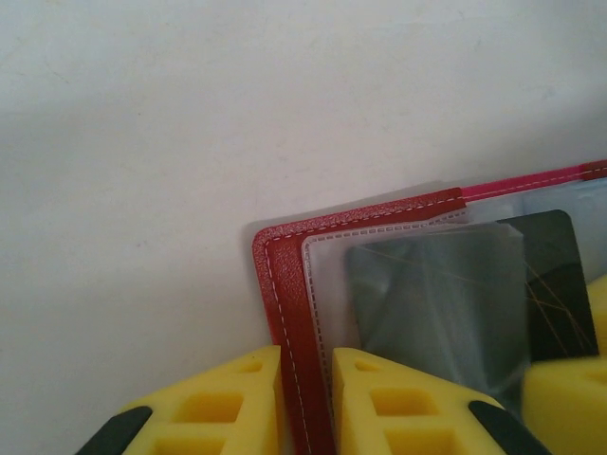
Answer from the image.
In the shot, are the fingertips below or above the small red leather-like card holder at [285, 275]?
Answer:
below
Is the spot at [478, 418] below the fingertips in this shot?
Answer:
yep
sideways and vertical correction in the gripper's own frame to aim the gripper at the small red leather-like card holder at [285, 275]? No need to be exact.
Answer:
left: 1 cm; up: 2 cm
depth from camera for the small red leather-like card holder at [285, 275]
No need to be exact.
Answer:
9 cm
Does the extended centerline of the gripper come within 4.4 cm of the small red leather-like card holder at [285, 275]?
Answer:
yep
